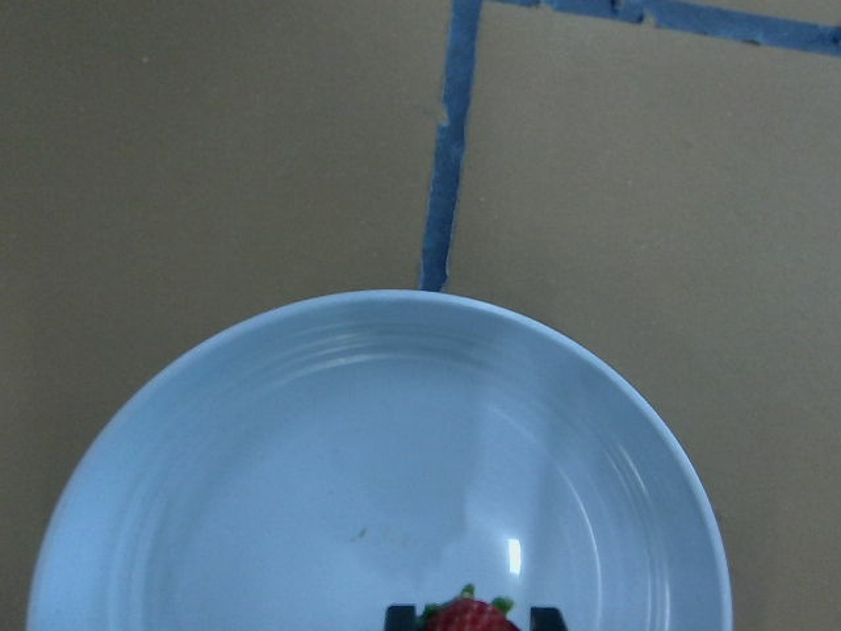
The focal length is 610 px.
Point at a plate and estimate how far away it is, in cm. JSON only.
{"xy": [358, 452], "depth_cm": 19.4}
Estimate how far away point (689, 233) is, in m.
0.204
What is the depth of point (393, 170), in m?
0.196
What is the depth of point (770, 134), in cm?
20.5
